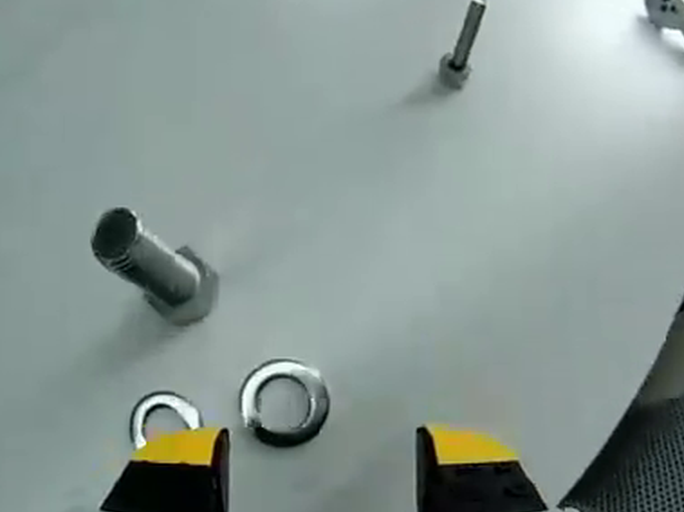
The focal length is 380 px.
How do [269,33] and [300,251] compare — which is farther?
[269,33]

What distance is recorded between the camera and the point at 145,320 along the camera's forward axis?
0.153 meters

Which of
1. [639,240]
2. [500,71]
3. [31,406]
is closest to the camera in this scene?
[31,406]

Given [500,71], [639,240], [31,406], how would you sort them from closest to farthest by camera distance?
[31,406] < [639,240] < [500,71]

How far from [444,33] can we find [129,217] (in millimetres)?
229

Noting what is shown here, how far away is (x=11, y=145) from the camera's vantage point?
0.182 metres

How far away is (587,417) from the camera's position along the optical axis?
0.148 metres

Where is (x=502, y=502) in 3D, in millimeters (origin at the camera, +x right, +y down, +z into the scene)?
(37, 54, 67)

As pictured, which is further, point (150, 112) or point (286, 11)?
point (286, 11)

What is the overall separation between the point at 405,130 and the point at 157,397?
17.5 centimetres

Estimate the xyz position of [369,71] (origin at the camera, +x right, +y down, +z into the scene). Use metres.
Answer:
(0.017, -0.107, 0.204)

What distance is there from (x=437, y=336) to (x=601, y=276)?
0.336ft

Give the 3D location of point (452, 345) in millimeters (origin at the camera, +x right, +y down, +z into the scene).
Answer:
(48, 38, 157)

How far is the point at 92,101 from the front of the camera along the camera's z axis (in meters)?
0.193

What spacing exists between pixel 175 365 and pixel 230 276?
0.046 m

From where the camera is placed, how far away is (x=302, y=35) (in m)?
0.214

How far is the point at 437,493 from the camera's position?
0.073 metres

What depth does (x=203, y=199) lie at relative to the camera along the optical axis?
17.3 centimetres

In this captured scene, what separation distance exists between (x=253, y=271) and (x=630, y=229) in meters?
0.215

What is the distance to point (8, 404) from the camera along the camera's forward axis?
132mm

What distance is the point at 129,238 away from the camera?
0.318 ft

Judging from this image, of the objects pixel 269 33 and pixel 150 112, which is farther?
pixel 269 33

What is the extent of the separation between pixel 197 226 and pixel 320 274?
62 millimetres
